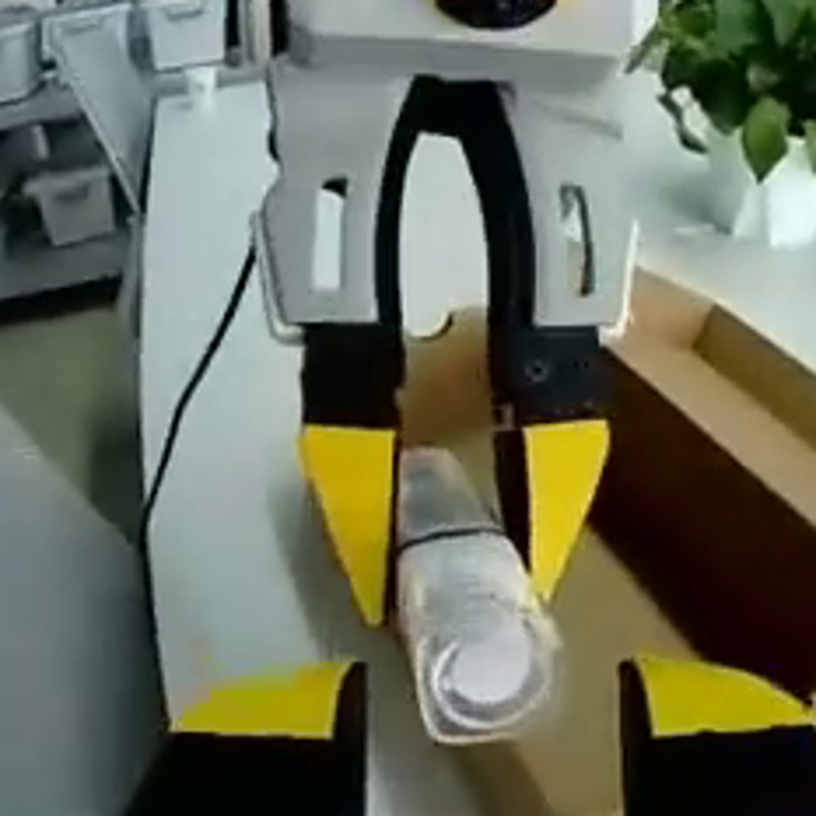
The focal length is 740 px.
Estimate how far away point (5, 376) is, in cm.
190.2
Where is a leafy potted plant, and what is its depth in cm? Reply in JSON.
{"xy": [814, 89], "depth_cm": 63.3}
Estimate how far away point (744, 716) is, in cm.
8.1
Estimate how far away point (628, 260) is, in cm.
17.5
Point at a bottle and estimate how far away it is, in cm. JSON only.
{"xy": [478, 632], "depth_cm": 12.7}
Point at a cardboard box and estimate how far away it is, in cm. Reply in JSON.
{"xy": [775, 537], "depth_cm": 29.1}
